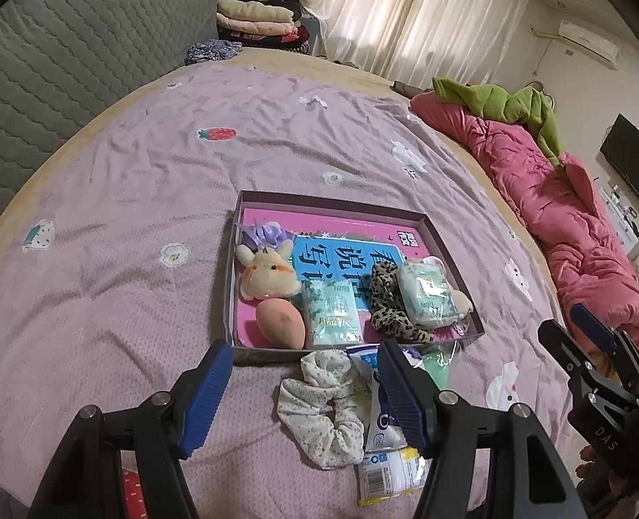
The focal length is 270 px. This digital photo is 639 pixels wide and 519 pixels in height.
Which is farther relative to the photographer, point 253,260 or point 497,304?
point 497,304

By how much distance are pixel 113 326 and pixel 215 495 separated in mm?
180

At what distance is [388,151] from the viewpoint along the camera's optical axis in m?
0.590

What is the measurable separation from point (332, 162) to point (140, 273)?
0.376 metres

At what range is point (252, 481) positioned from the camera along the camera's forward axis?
0.537 feet

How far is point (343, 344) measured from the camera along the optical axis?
24.2 centimetres

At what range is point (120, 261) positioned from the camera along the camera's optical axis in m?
0.248

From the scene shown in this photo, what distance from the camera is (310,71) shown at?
1018 mm

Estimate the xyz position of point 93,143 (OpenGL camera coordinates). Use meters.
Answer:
(-0.435, 0.237, -0.353)

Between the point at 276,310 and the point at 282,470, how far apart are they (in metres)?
0.146

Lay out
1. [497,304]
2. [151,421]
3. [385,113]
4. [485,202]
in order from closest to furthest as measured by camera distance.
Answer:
1. [151,421]
2. [497,304]
3. [485,202]
4. [385,113]

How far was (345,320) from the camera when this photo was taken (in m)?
0.256

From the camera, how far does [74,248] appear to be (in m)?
0.227

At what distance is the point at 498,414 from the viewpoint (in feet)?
0.207

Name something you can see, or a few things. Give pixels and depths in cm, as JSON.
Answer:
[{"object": "white floral fabric scrunchie", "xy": [325, 408], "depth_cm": 22.7}, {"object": "green-printed tissue pack", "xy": [334, 313], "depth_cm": 25.9}, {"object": "lilac printed bedsheet", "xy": [111, 273], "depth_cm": 23.7}, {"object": "peach teardrop makeup sponge", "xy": [278, 322], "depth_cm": 22.7}, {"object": "yellow-edged sachet", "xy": [391, 476], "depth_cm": 18.4}, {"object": "blue-and-white plastic packet", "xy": [382, 424], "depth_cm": 20.0}]

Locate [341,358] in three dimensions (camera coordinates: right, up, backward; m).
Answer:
(0.020, -0.085, -0.221)

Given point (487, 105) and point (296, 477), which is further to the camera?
point (487, 105)

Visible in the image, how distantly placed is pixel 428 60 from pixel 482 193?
2463 millimetres
